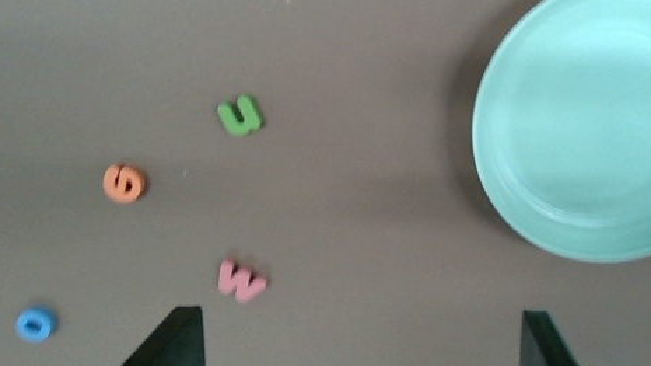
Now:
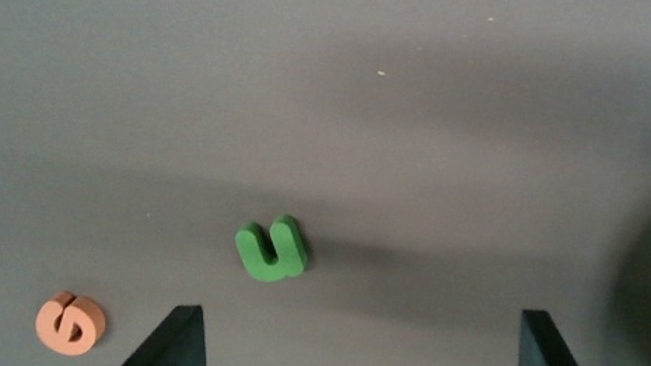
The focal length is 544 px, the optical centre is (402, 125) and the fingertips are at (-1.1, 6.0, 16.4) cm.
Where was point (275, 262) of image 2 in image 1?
[243, 121]
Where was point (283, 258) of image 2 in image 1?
[247, 118]
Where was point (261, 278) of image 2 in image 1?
[236, 133]
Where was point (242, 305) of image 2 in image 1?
[227, 154]
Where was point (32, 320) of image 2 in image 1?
[100, 184]
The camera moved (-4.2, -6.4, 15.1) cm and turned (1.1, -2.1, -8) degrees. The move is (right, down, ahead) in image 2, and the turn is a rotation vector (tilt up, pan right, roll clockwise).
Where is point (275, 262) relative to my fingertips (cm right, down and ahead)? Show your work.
Match in image 1: (243, 121)
Lens distortion: small
Corrected for the turn = (243, 121) rotated by (-1.1, 2.1, 8) degrees = (266, 111)
Shift in y = 111 − 262 = -151 px
Pixels from centre = 111 − 125 = -14 px
Depth = (focal length × move down − pixels from centre × move ahead) / shift = (544 × (-6.4) − (-14) × 15.1) / (-151) = (-3481.6 − (-211.4)) / (-151) = -3270.2 / (-151) = 21.7 cm
Right of the camera = (x − centre x) × depth / focal length = (275 − 402) × 21.7 / 544 = -5.1 cm
Down from the camera = (y − centre y) × depth / focal length = (262 − 125) × 21.7 / 544 = 5.5 cm
From the fingertips = (right, down, depth) − fingertips = (-5.1, 5.5, 21.7) − (-1.1, 6.0, 16.4) = (-4.0, -0.5, 5.3) cm
Between the fingers? no
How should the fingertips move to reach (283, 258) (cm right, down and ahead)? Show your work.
Match in image 1: (247, 118)
Lens distortion: small
Corrected for the turn = (247, 118) rotated by (-1.1, 2.1, 8) degrees = (270, 109)
Shift in y = 109 − 258 = -149 px
Pixels from centre = 109 − 125 = -16 px
Depth = (focal length × move down − pixels from centre × move ahead) / shift = (544 × (-6.4) − (-16) × 15.1) / (-149) = (-3481.6 − (-241.6)) / (-149) = -3240 / (-149) = 21.7 cm
Right of the camera = (x − centre x) × depth / focal length = (283 − 402) × 21.7 / 544 = -4.7 cm
Down from the camera = (y − centre y) × depth / focal length = (258 − 125) × 21.7 / 544 = 5.3 cm
From the fingertips = (right, down, depth) − fingertips = (-4.7, 5.3, 21.7) − (-1.1, 6.0, 16.4) = (-3.6, -0.7, 5.3) cm
Between the fingers? no
